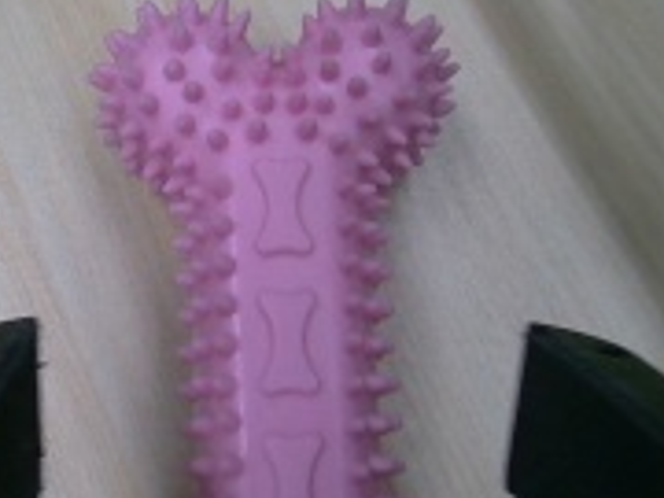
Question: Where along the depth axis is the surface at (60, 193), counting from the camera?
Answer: Close to 14.7 centimetres.

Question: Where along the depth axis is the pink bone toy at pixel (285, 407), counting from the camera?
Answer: Close to 11.5 centimetres.

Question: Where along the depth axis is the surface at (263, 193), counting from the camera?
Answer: Close to 12.2 centimetres.

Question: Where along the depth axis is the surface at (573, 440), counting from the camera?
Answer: Close to 8.8 centimetres.

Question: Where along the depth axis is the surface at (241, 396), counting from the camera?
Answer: Close to 11.5 centimetres.

